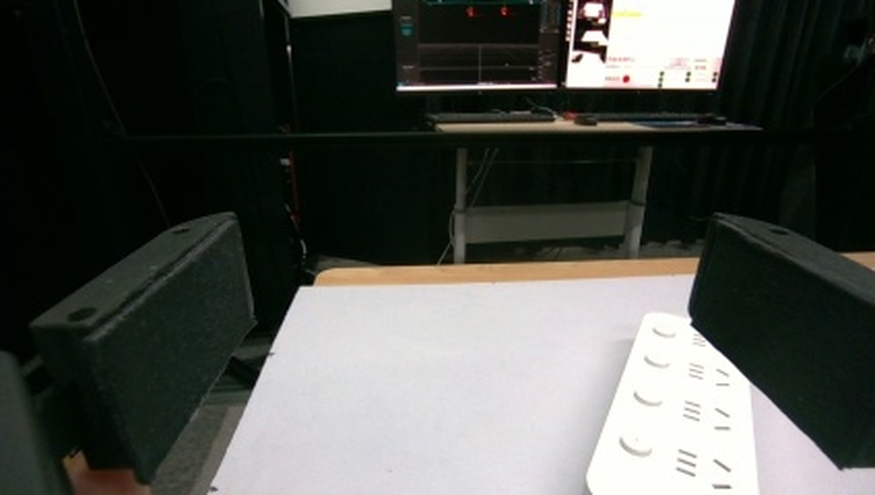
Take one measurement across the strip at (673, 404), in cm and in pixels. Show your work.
True size ≈ 7.7 cm
Edges: (611, 404), (750, 404)
Size in the image = 750 - 611 = 139 px
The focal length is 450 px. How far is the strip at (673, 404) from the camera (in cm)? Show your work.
Distance = focal length × true size / size in the image = 450 × 7.7 / 139 = 24.9 cm
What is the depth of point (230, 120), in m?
1.413
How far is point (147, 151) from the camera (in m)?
1.082
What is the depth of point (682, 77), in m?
1.744
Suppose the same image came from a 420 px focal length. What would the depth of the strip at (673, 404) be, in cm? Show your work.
Distance = focal length × true size / size in the image = 420 × 7.7 / 139 = 23.3 cm
